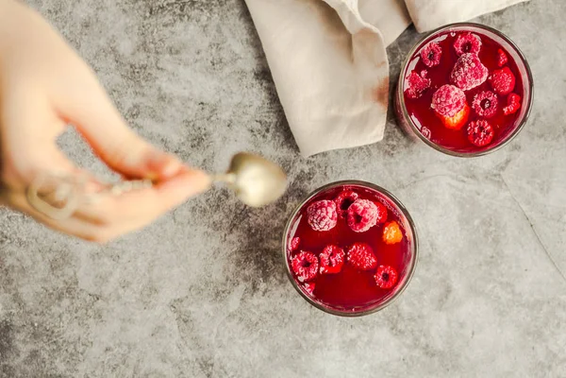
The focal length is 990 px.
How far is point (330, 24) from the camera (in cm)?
58.8
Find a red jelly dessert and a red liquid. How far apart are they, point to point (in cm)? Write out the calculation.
Red jelly dessert: pixel (351, 249), depth ≈ 56.3 cm
Red liquid: pixel (350, 277), depth ≈ 56.7 cm
Difference in the image plane ≈ 1.6 cm
Depth difference = 56.7 − 56.3 = 0.4 cm
Distance = √(difference in the image plane² + depth difference²) = √(1.6² + 0.4²) = 1.6 cm
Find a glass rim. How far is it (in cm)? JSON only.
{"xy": [409, 268], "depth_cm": 56.6}
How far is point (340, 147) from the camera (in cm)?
58.5
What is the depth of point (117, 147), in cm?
55.5
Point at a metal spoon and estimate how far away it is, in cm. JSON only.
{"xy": [238, 179], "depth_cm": 61.1}
